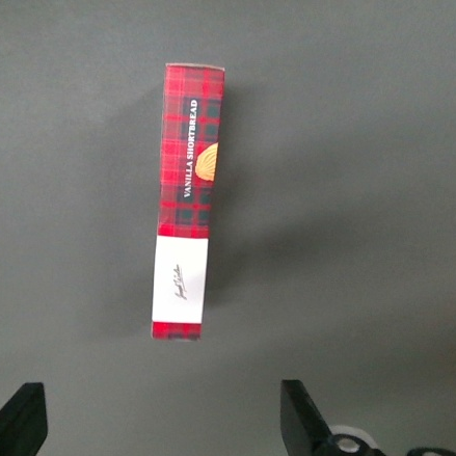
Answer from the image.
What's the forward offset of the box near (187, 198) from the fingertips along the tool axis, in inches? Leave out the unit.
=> 5.9
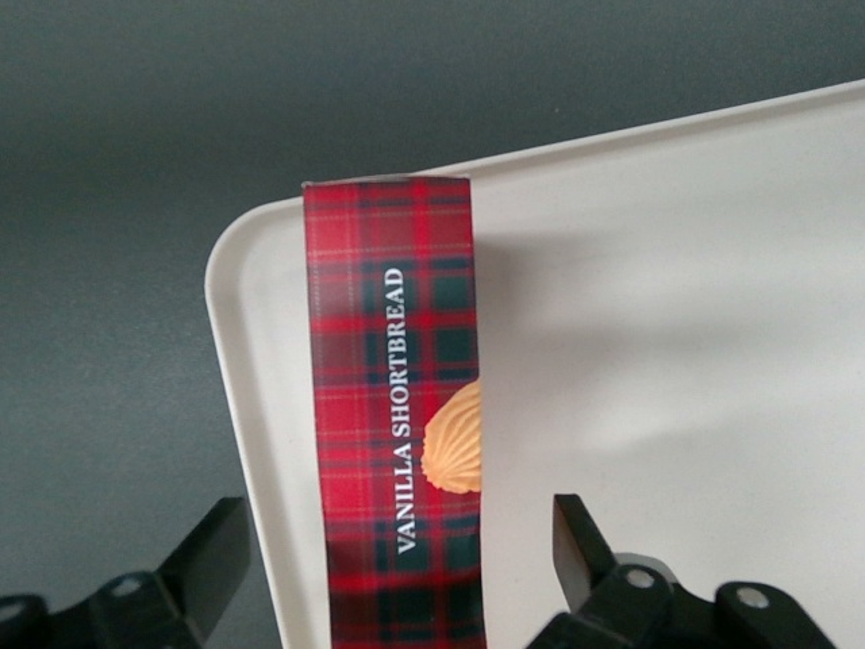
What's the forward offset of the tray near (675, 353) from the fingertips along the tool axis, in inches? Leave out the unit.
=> 2.8
